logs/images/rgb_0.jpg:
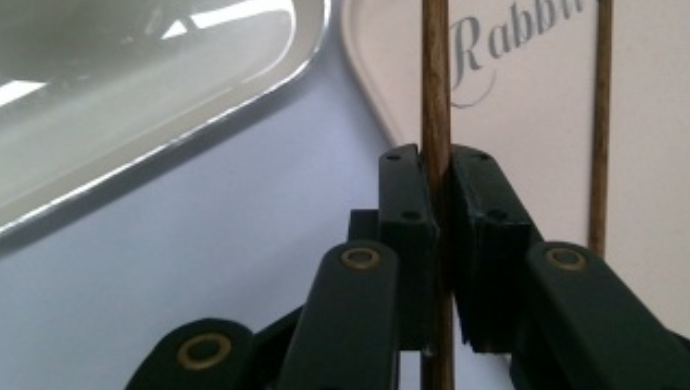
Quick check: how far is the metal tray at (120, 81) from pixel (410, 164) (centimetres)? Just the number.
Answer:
10.7
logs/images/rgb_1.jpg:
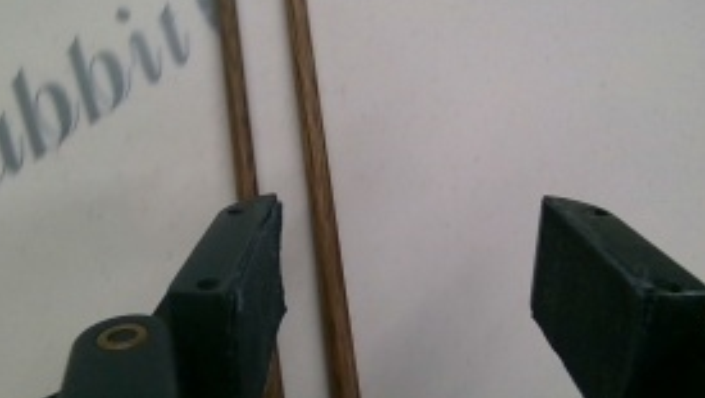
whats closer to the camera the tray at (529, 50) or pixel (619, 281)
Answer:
pixel (619, 281)
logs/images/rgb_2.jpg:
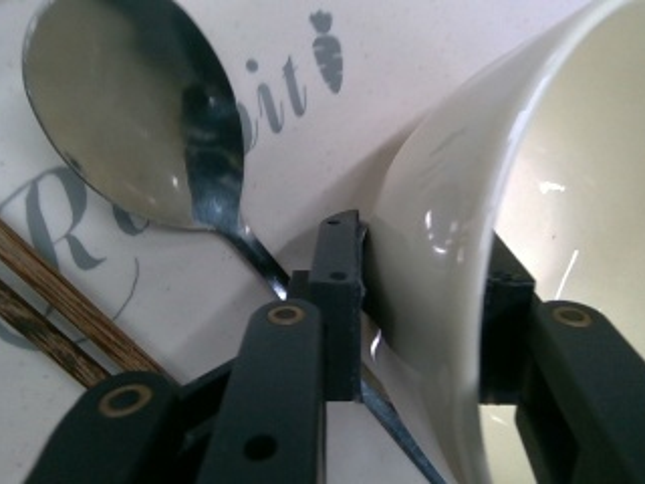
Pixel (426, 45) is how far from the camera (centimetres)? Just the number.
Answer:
12.8
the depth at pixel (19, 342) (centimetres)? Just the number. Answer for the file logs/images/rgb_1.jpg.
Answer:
11.0
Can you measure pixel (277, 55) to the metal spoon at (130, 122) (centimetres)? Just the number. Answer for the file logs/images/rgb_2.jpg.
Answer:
4.2
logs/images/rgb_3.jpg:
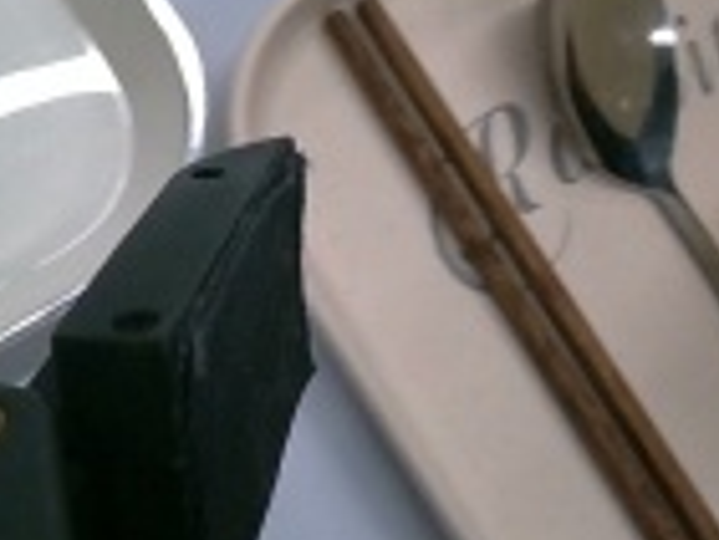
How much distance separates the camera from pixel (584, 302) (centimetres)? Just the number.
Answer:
20.8
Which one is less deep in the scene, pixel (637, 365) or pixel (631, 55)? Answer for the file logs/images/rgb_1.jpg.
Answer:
pixel (637, 365)
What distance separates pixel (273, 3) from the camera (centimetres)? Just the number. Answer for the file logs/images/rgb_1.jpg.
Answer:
14.2
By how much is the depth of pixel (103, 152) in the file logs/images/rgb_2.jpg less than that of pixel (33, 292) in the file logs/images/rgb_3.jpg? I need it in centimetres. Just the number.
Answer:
9.5
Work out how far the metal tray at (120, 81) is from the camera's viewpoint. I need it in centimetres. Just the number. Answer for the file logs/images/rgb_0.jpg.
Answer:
15.5
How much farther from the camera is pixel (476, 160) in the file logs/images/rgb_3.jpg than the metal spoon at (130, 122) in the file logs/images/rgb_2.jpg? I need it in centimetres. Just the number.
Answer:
11.7
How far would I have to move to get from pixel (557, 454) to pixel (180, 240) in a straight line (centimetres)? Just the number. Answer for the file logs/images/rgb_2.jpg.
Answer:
8.5
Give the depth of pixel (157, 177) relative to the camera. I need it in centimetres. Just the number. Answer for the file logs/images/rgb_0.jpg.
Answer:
16.1
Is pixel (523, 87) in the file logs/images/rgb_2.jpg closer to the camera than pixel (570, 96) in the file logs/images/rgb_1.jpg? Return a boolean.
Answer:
true
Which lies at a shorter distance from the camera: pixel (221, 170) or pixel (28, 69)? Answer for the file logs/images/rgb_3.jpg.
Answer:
pixel (221, 170)
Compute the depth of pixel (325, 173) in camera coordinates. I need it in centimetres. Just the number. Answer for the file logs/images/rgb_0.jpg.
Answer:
17.4
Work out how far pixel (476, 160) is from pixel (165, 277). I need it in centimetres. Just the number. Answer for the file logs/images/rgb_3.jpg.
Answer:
12.4
